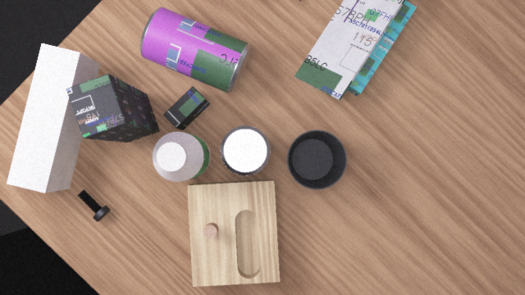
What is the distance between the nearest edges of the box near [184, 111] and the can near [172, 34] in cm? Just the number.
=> 1
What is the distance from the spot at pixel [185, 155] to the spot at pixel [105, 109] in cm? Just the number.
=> 9
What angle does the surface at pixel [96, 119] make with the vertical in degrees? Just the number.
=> 90
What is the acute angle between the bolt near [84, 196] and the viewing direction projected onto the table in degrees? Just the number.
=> 41
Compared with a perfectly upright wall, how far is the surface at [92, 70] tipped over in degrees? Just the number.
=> 0
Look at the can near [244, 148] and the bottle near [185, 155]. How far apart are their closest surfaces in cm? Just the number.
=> 2
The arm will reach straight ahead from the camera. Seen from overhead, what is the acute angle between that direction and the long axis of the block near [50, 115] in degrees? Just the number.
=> 17
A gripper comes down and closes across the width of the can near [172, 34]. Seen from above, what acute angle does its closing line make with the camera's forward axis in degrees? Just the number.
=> 23
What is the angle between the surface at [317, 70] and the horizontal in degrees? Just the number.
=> 35
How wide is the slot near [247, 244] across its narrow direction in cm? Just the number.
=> 3
